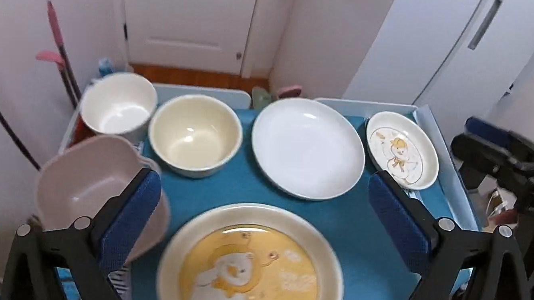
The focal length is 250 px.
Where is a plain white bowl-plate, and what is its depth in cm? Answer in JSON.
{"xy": [306, 147], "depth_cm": 40.7}
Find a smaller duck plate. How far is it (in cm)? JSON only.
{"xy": [399, 146], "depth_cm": 46.0}
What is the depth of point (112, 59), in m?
1.180
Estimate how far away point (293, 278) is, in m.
0.258
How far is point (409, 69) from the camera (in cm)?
61.4
